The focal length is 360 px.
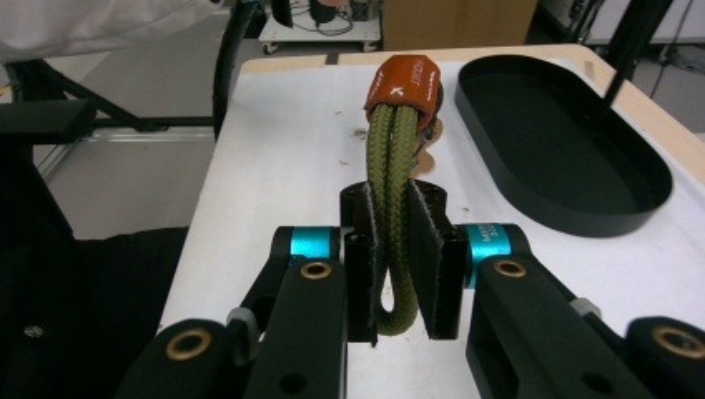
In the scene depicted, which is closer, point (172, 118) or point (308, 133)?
point (308, 133)

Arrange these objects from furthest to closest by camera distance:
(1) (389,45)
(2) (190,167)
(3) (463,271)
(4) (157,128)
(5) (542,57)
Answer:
(1) (389,45) → (4) (157,128) → (2) (190,167) → (5) (542,57) → (3) (463,271)

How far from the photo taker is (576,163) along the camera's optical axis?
0.383 meters

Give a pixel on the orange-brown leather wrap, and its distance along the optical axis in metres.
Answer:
(404,85), 0.105 metres

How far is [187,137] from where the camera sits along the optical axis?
1.551 metres

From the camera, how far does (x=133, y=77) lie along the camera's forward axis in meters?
1.958

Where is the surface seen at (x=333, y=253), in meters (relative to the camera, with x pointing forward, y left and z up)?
(0.085, 0.004, -0.012)

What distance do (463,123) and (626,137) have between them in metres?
0.169

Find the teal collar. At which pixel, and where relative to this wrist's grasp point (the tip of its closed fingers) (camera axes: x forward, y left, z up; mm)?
(489,243), offset (-33, -21, -1)

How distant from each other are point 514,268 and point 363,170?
31.8cm

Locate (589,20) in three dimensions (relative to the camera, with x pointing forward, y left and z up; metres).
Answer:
(1.196, -0.795, 0.601)

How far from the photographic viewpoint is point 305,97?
1.617ft

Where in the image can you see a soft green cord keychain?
(393,178)

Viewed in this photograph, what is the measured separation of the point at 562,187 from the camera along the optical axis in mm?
359

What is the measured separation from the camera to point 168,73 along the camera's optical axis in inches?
78.04

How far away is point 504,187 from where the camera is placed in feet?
1.138

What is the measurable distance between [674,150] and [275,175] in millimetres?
458

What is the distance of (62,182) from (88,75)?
3.106ft

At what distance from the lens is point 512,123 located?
0.436m

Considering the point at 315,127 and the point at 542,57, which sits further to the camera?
the point at 542,57
